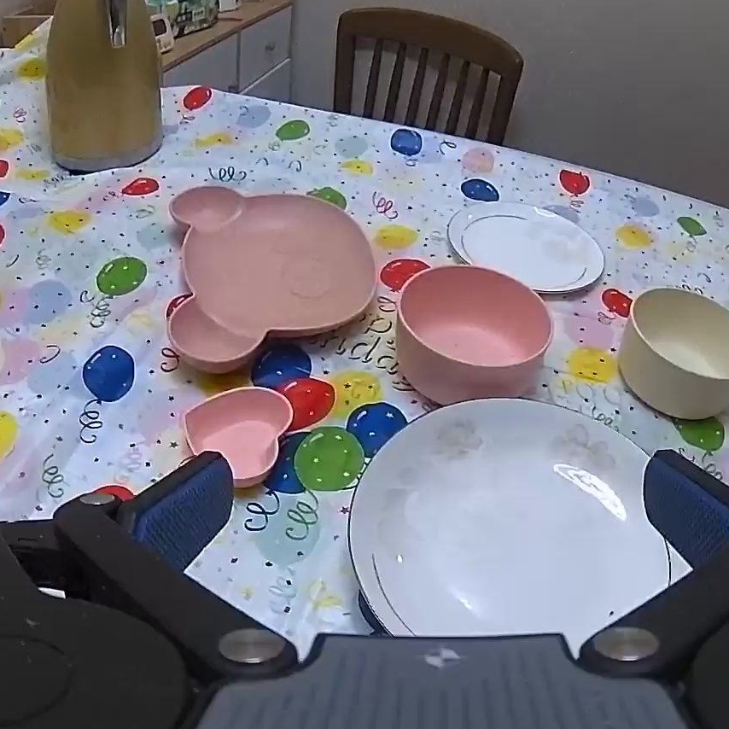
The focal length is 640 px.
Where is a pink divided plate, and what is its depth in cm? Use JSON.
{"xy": [277, 278], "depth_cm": 53.3}
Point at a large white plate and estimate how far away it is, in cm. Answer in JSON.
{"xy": [507, 517], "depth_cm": 37.9}
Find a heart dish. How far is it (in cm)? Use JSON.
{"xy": [238, 432], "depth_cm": 39.7}
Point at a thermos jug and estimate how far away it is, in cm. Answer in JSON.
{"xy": [103, 65], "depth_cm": 57.4}
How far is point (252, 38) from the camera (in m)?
1.172
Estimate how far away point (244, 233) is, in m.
0.570
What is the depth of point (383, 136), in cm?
78.5
